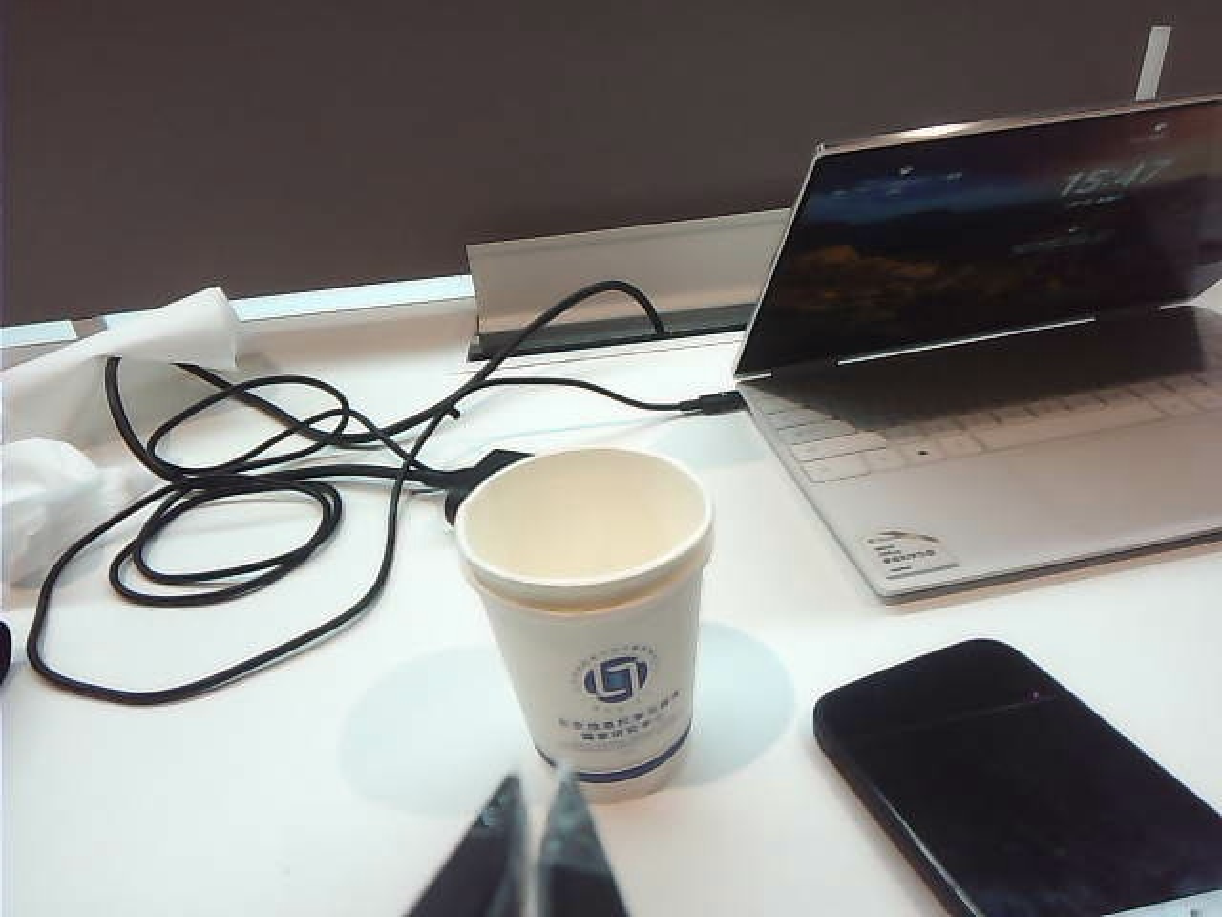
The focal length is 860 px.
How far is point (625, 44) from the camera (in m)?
0.617
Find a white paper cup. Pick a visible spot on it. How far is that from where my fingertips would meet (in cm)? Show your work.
Where the fingertips would meet: pixel (542, 808), depth ≈ 9.5 cm
White paper cup: pixel (587, 610), depth ≈ 22.2 cm
Forward = object depth − fingertip depth = 22.2 − 9.5 = 12.7 cm
Right of the fingertips ≈ -0.1 cm
Down from the fingertips ≈ 0.0 cm
Total distance = √(forward² + right² + down²) = √(12.7² + (-0.1)² + 0.0²) = 12.7 cm
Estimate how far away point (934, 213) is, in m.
0.381
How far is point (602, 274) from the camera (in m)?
0.664
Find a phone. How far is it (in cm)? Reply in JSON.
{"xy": [1020, 774], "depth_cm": 25.6}
